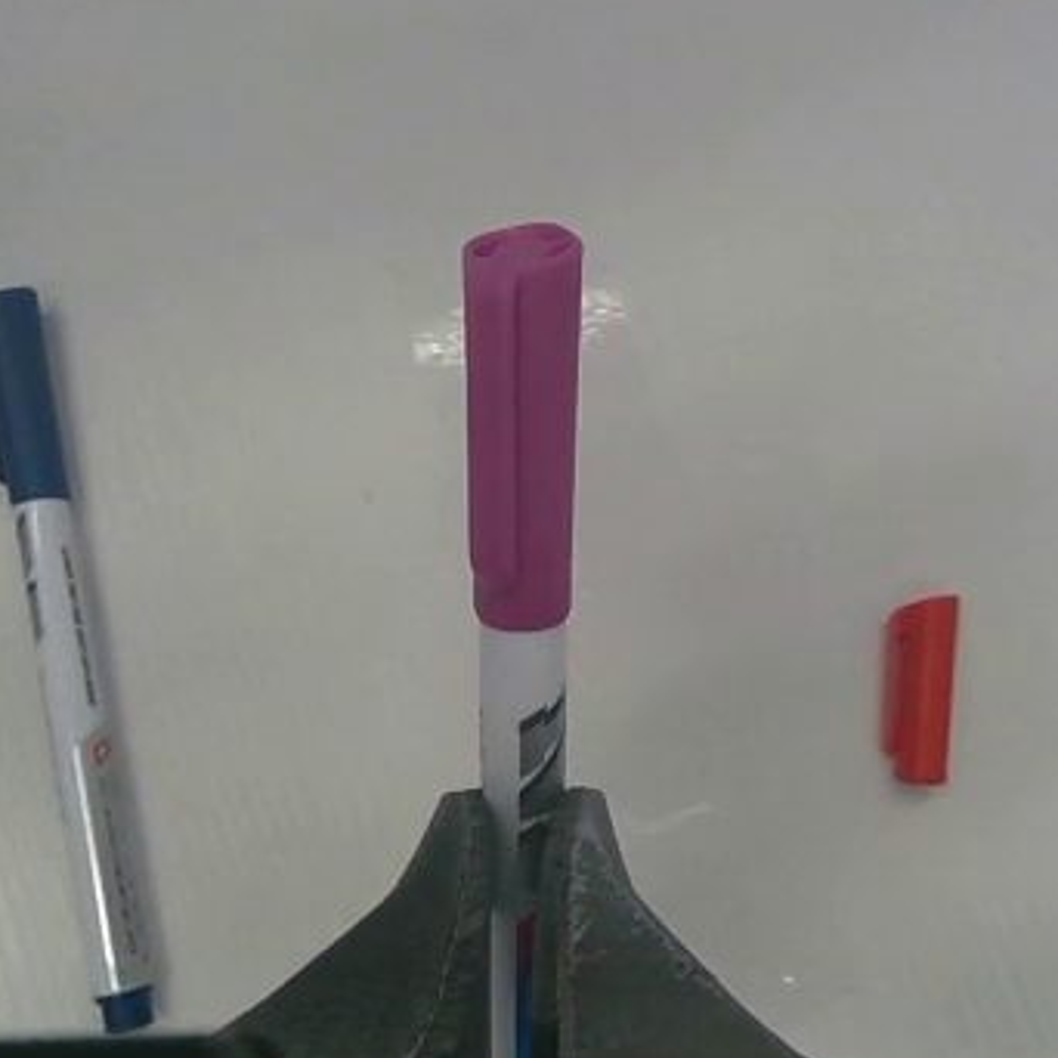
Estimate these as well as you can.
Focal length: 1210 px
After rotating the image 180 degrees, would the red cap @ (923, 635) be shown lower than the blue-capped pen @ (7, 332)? No.
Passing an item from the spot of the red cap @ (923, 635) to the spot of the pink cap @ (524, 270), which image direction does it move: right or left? Left.
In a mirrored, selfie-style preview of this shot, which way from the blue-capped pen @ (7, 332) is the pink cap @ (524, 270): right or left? Left.
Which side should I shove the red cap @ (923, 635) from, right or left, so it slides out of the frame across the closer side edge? Left.
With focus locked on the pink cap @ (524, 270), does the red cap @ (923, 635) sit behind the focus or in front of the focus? Behind the focus.
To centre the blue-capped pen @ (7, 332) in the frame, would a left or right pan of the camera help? Left.
